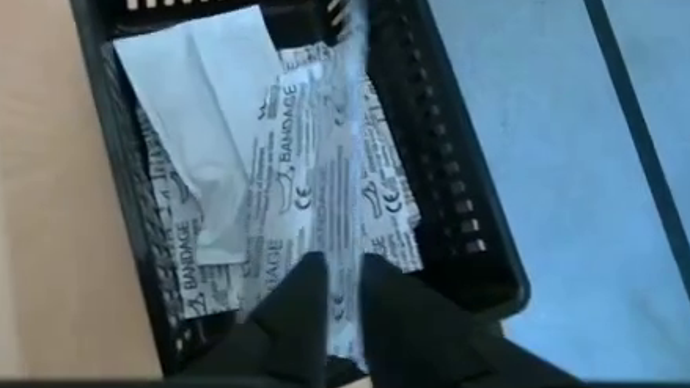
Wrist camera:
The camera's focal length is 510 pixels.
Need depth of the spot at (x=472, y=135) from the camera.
About 17.6 centimetres from the camera.
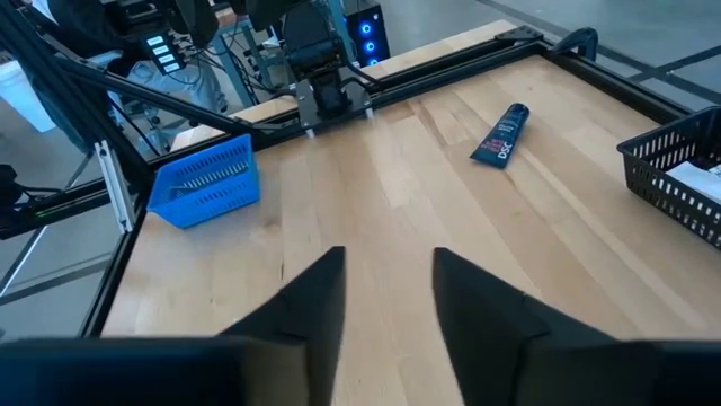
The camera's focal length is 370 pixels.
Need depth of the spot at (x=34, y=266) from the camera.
About 210.7 centimetres from the camera.
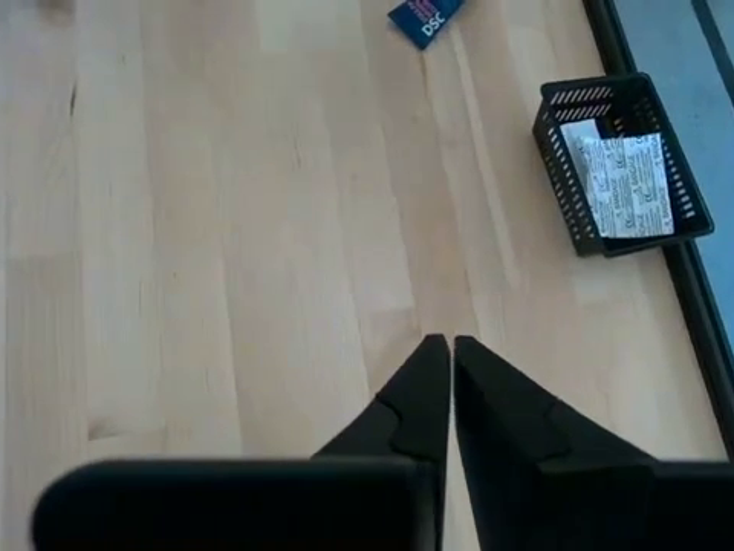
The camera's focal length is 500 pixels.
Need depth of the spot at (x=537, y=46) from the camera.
About 47.6 centimetres from the camera.
